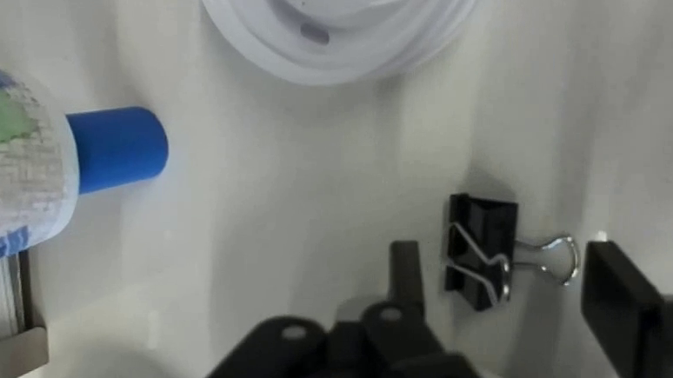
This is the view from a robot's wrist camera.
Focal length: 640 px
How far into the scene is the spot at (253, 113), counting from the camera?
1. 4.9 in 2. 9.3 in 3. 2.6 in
2.
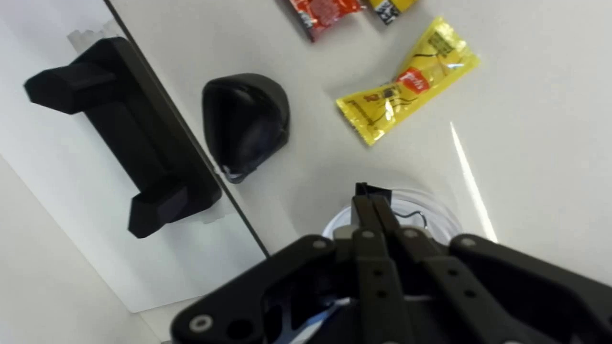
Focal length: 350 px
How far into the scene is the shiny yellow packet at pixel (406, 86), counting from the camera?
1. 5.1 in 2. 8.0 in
2.
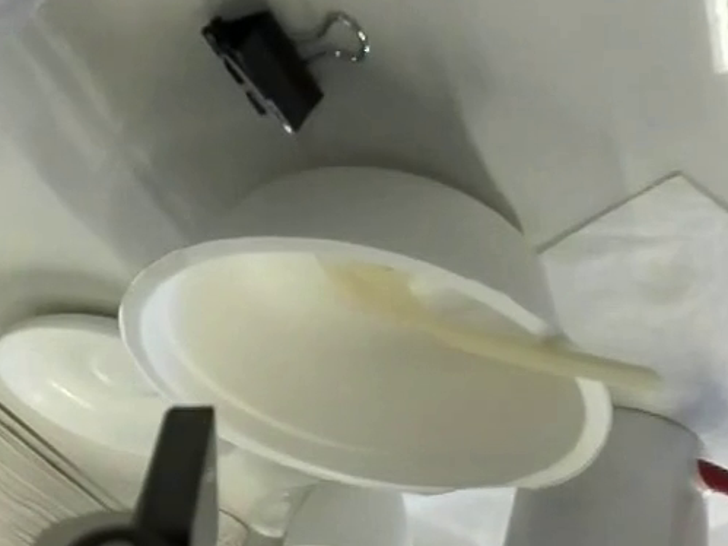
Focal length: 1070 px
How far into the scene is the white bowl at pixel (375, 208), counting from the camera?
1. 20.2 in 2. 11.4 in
2.
